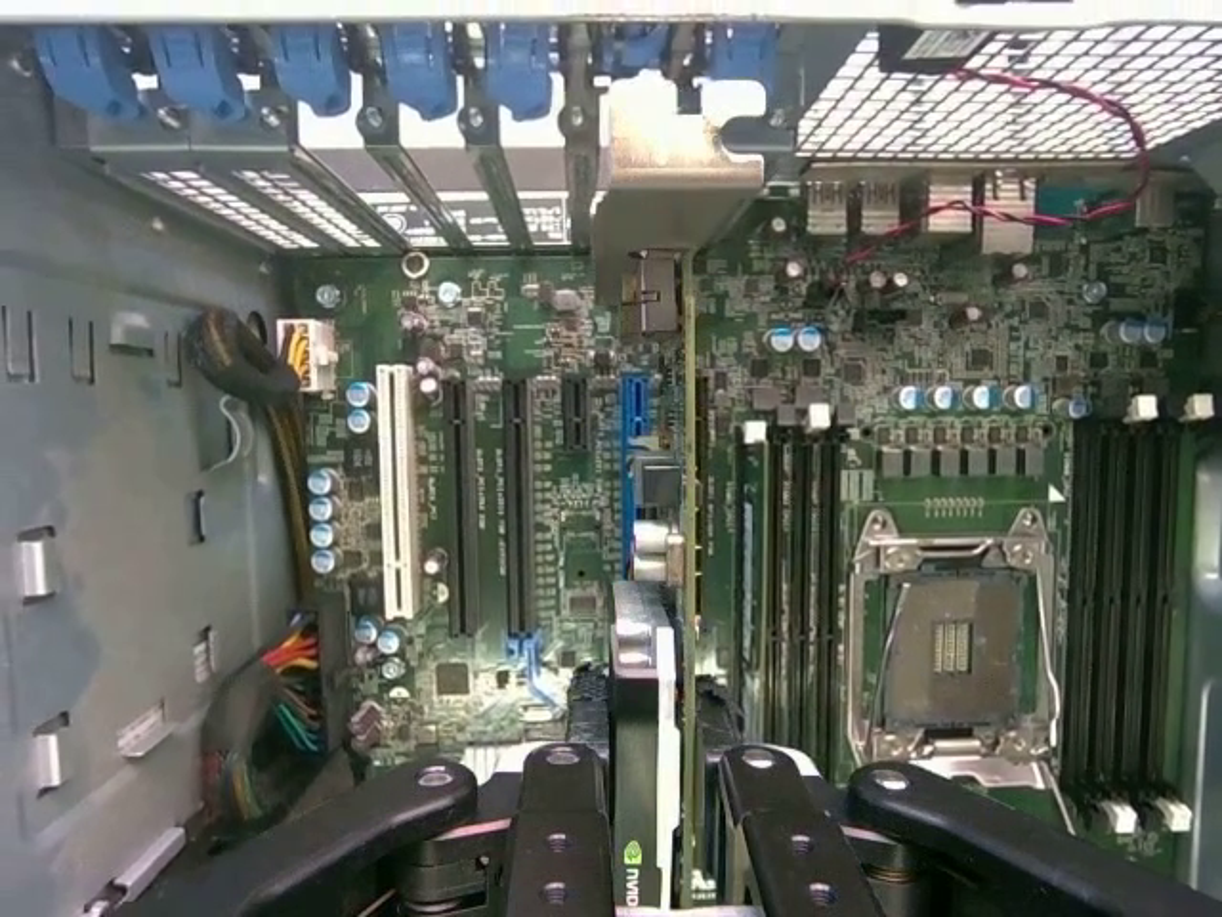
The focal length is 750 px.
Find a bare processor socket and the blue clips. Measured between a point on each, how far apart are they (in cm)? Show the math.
Bare processor socket: pixel (951, 650), depth: about 27.5 cm
Blue clips: pixel (422, 65), depth: about 13.7 cm
Gap across the image: about 21.4 cm
Depth gap = 27.5 - 13.7 = 13.8 cm
Total distance = sqrt(gap across the image^2 + depth gap^2) = sqrt(21.4^2 + 13.8^2) = 25.5 cm
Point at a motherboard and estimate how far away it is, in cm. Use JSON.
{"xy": [514, 325], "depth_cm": 26.2}
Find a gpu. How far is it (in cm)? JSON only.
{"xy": [642, 726], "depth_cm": 12.6}
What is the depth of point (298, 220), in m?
0.209
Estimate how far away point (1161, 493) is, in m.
0.269
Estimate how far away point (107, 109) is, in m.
0.143
